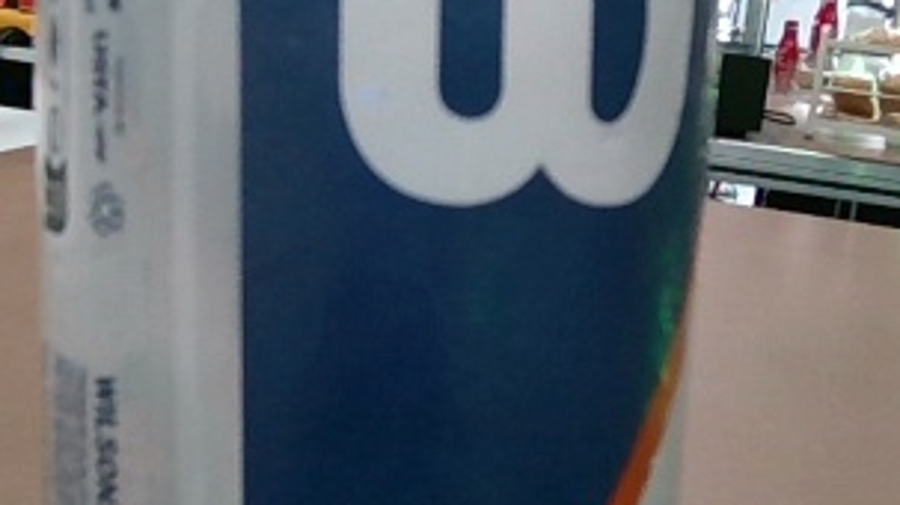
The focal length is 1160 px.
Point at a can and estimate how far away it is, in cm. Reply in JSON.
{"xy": [390, 224], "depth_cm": 7.9}
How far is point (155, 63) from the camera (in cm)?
8.0
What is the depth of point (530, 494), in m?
0.086
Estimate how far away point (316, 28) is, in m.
0.077
